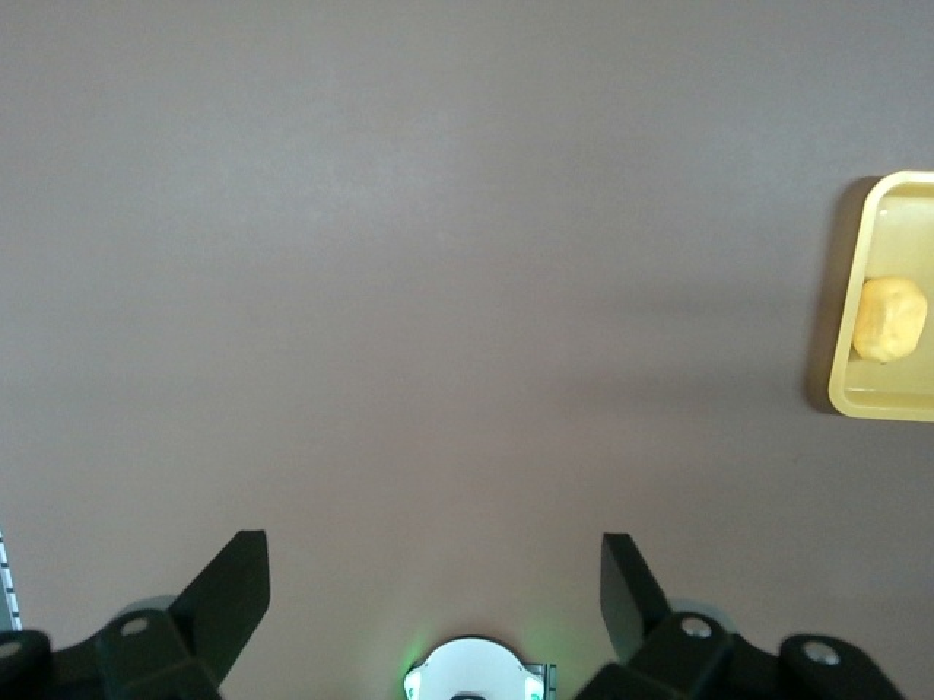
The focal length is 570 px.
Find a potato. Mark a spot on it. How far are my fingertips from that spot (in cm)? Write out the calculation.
Where the fingertips would meet: at (435, 569), depth ≈ 16.4 cm
Potato: at (890, 317), depth ≈ 57.9 cm
Forward = object depth - fingertip depth = 57.9 - 16.4 = 41.5 cm
Right of the fingertips ≈ 44.4 cm
Down from the fingertips ≈ -10.3 cm
Total distance = √(forward² + right² + down²) = √(41.5² + 44.4² + (-10.3)²) = 61.6 cm
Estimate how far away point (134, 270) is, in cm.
68.4
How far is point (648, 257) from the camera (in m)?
0.627
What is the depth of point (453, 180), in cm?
62.8
